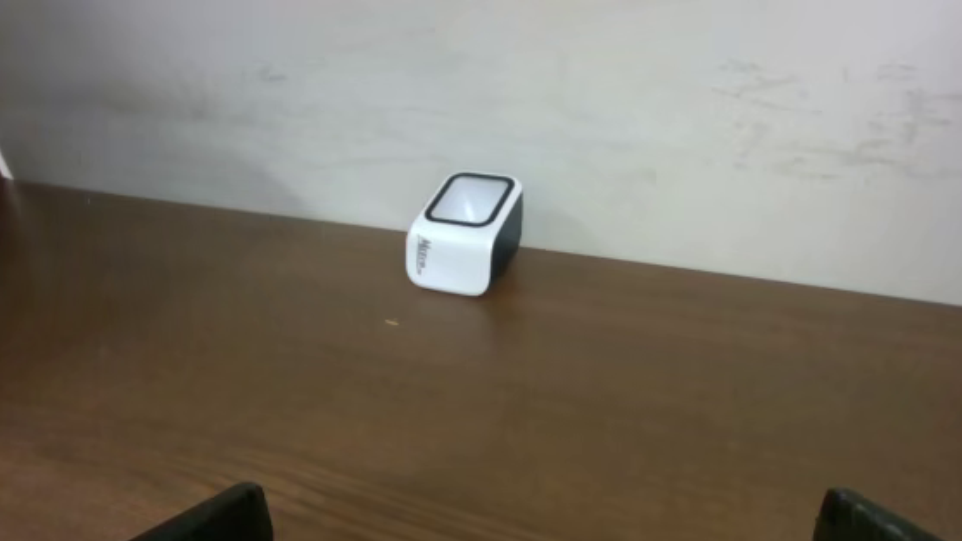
| the small box distance from lens | 53.4 centimetres |
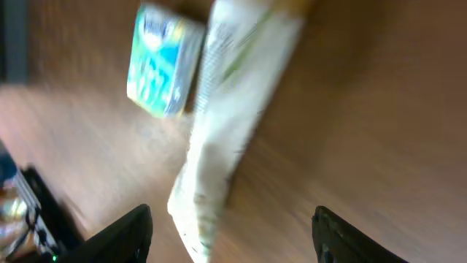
| the small box near (168,36) distance from lens | 16.7 centimetres |
